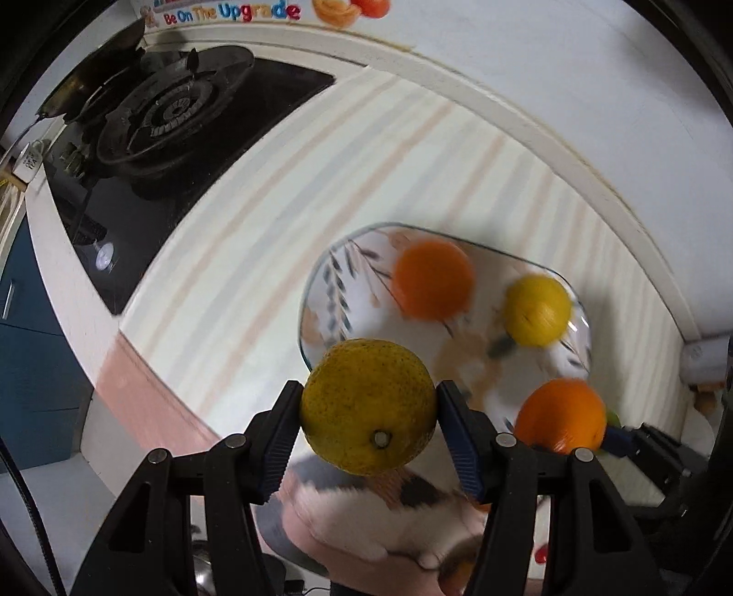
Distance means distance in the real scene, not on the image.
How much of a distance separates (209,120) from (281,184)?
162mm

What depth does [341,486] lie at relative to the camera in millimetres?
210

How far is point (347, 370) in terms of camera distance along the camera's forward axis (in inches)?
3.87

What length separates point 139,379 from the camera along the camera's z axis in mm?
209

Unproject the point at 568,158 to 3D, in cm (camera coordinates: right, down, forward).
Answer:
(25.8, -19.8, 25.3)

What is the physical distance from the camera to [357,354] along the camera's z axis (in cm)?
10.4

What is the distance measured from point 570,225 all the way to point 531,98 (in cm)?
16.9

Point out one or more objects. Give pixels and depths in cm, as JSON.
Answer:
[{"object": "smaller orange fruit", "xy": [433, 280], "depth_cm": 18.8}, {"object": "striped counter", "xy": [275, 193], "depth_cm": 24.9}, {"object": "yellow-green citrus", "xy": [369, 406], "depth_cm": 9.0}, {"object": "yellow lemon", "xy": [537, 310], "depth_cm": 18.5}]

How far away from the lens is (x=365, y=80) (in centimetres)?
28.7

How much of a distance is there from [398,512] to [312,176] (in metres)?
0.333

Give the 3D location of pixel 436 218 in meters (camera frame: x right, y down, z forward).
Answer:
(0.066, -0.090, 0.257)

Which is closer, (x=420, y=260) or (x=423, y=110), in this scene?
(x=420, y=260)

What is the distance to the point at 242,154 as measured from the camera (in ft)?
0.835

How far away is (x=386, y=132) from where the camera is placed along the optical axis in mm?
271

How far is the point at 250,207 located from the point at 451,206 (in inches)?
7.85

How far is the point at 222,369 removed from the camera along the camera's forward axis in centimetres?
21.9

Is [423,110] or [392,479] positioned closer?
[392,479]

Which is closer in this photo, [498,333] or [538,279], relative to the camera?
[538,279]
